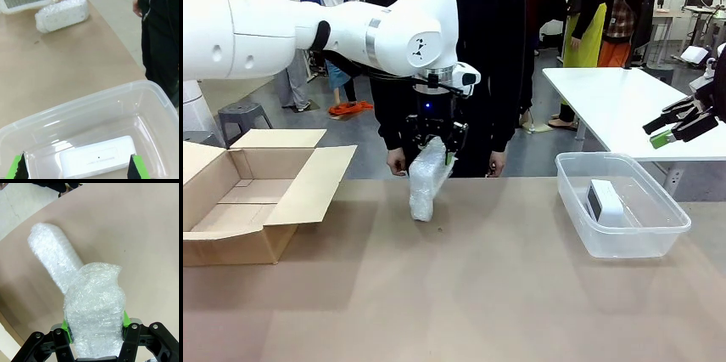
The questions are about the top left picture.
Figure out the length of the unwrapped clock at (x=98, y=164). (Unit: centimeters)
13.1 centimeters.
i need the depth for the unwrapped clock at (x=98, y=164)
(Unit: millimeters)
301 millimeters.
